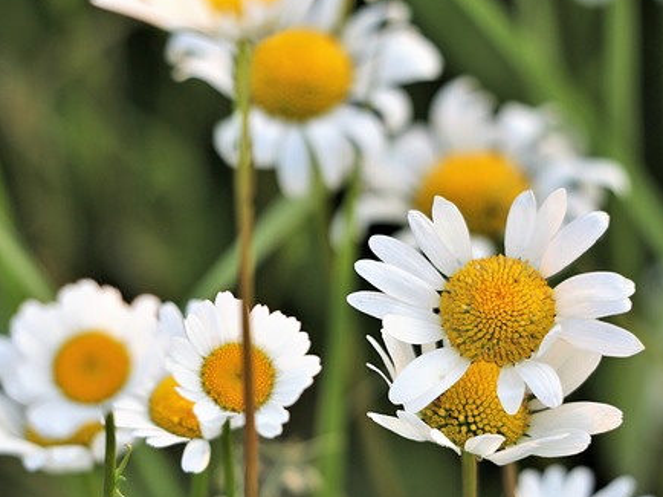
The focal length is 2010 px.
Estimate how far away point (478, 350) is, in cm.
30.0
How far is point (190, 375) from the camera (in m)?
0.292
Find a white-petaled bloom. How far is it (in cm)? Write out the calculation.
Location: (495, 300)
Edge pixels: (352, 303), (633, 291)
Size in pixels = sqrt((633 - 352)**2 + (303 - 291)**2) = 281 px
Actual size ~ 4.2 cm
Distance from the camera = focal length * actual size / size in pixels = 2010 * 4.2 / 281 = 30.0 cm
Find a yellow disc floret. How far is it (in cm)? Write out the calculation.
Location: (497, 309)
Edge pixels: (440, 312), (553, 308)
Size in pixels = sqrt((553 - 440)**2 + (312 - 308)**2) = 113 px
Actual size ~ 1.7 cm
Distance from the camera = focal length * actual size / size in pixels = 2010 * 1.7 / 113 = 30.2 cm
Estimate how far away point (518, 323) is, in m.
0.300
